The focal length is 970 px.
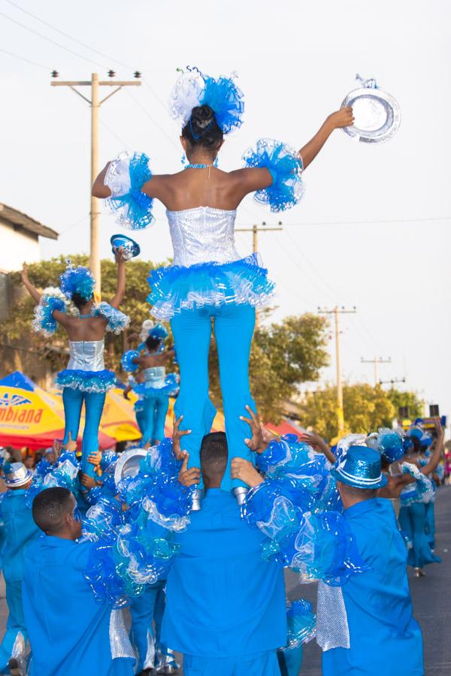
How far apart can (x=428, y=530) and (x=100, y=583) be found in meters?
9.85

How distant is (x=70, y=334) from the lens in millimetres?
8938

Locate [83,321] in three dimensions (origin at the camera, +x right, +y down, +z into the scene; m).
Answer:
(-1.32, -0.16, 8.98)

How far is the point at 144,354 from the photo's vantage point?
1280 centimetres

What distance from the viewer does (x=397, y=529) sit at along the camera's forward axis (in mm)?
4660

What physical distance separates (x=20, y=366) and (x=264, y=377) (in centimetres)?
804

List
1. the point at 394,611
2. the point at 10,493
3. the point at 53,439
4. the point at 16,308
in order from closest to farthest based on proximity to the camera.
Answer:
the point at 394,611, the point at 10,493, the point at 53,439, the point at 16,308

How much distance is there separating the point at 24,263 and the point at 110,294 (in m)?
17.4

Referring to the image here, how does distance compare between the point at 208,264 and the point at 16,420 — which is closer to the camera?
the point at 208,264

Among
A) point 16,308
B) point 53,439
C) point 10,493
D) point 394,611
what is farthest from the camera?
point 16,308

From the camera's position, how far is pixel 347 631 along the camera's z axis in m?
4.43

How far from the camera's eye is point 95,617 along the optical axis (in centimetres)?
469

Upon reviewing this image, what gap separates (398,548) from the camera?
4598 millimetres

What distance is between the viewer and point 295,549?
4.15m

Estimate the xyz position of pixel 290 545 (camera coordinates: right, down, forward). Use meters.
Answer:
(0.28, 0.90, 4.20)

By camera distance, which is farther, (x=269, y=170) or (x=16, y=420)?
(x=16, y=420)

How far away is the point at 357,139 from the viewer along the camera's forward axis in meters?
5.18

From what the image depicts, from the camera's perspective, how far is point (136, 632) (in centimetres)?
693

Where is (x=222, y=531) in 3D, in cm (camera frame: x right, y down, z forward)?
(-2, 88, 441)

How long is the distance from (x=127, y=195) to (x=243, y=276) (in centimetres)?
82

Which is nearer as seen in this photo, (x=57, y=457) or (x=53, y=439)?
(x=57, y=457)

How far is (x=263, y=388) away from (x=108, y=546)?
28699mm

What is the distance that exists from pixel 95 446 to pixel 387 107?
4.66m
